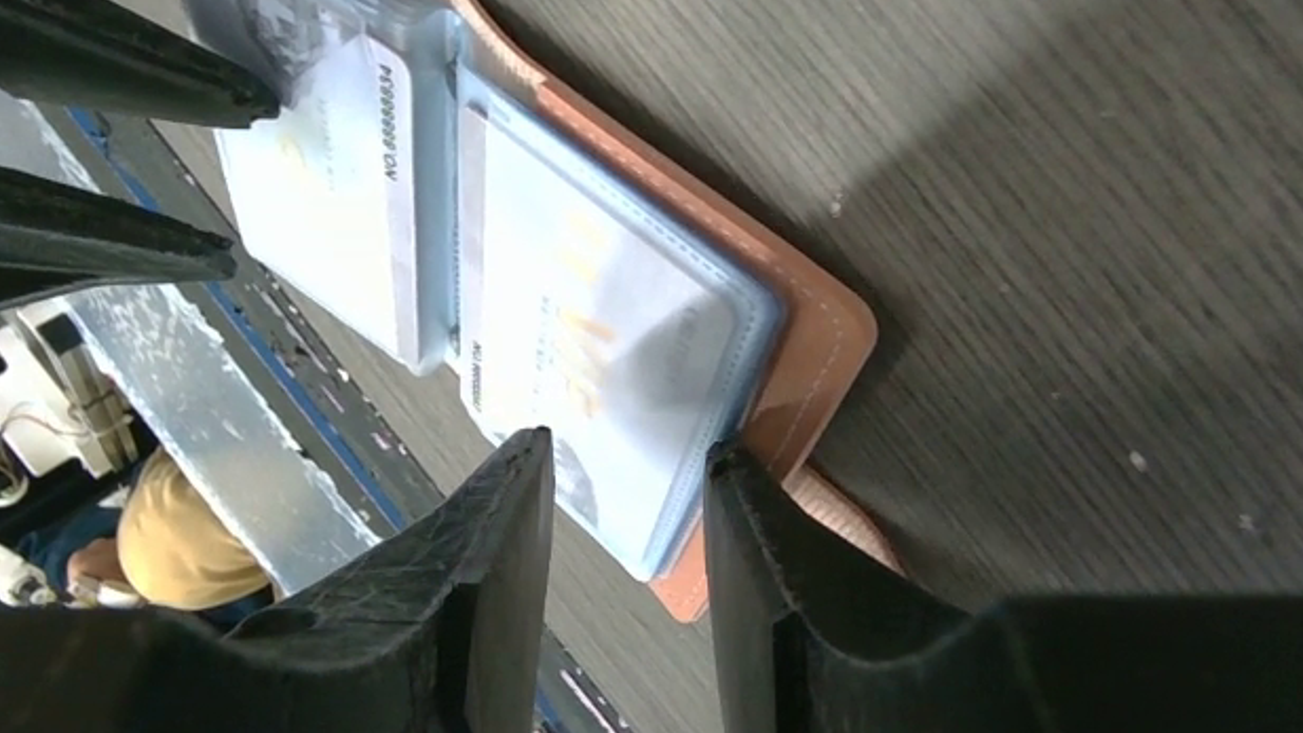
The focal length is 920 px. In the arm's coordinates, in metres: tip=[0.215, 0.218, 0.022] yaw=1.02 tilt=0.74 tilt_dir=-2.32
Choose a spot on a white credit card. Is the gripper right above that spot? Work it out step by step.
White credit card: pixel (619, 326)
Where the gripper would land: (645, 436)
Gap right in the picture ≈ -0.005 m
Gap up in the picture ≈ 0.022 m
Picture right, in the arm's axes = (cos(yaw), sin(yaw)) = (cos(1.02), sin(1.02)) = (0.523, 0.852)
Picture up, in the arm's axes = (-sin(yaw), cos(yaw)) = (-0.852, 0.523)
Move = gap right × picture right + gap up × picture up = -0.005 × (0.523, 0.852) + 0.022 × (-0.852, 0.523) = (-0.021, 0.007) m
Target = tip + move = (0.215, 0.218) + (-0.021, 0.007) = (0.194, 0.225) m
Distance to move = √((-0.021)² + 0.007²) = 0.022 m
Lined up (within 0.02 m)? 0.022 ≥ 0.02, so no
